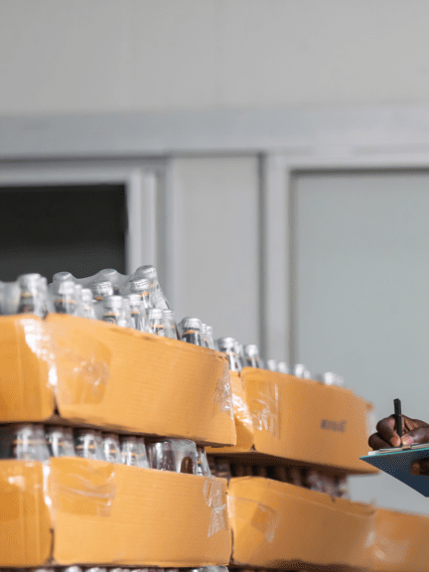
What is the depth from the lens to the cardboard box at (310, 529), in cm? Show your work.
Edge pixels: (229, 520), (372, 525)
Actual size across the line of sight ≈ 19.2 cm
Apparent size = sqrt((372 - 229)^2 + (525 - 520)^2) = 143 px
Focal length ≈ 2490 px
Depth = focal length * actual size / apparent size = 2490 * 19.2 / 143 = 334.3 cm
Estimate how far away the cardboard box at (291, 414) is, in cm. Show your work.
Edge pixels: (210, 448), (376, 472)
Actual size across the line of sight ≈ 23.3 cm
Apparent size = sqrt((376 - 210)^2 + (472 - 448)^2) = 168 px
Depth = focal length * actual size / apparent size = 2490 * 23.3 / 168 = 345.3 cm
